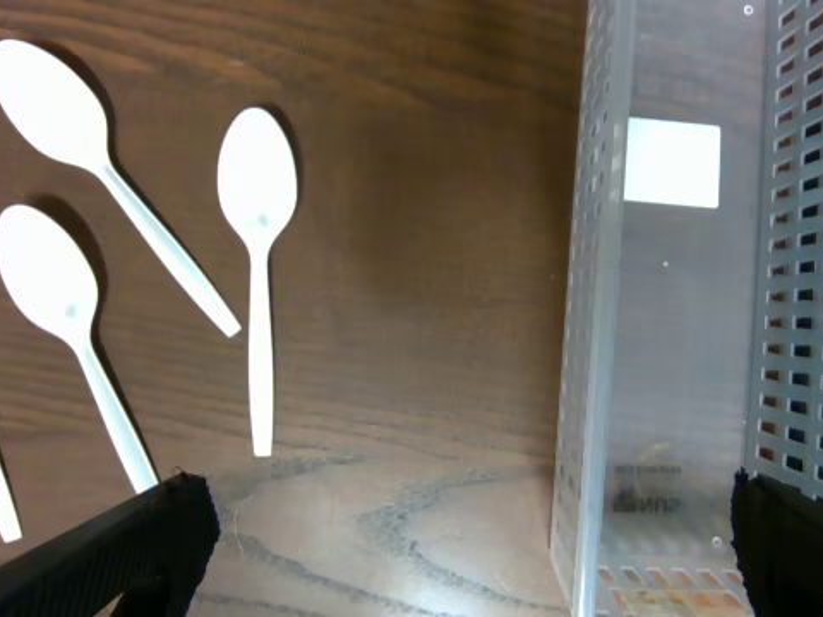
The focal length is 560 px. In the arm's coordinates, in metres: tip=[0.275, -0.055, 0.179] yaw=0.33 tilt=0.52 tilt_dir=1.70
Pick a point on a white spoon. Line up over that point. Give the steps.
White spoon: at (259, 191)
Going straight down, the gripper lands at: (421, 393)
Gap right in the picture ≈ -0.083 m
Gap up in the picture ≈ 0.100 m
Picture right, in the arm's axes = (cos(yaw), sin(yaw)) = (cos(0.33), sin(0.33)) = (0.946, 0.324)
Picture up, in the arm's axes = (-sin(yaw), cos(yaw)) = (-0.324, 0.946)
Move = gap right × picture right + gap up × picture up = -0.083 × (0.946, 0.324) + 0.100 × (-0.324, 0.946) = (-0.111, 0.068) m
Target = tip + move = (0.275, -0.055) + (-0.111, 0.068) = (0.164, 0.013) m
Distance to move = √((-0.111)² + 0.068²) = 0.130 m
Already lined up (within 0.02 m)? 0.130 ≥ 0.02, so no
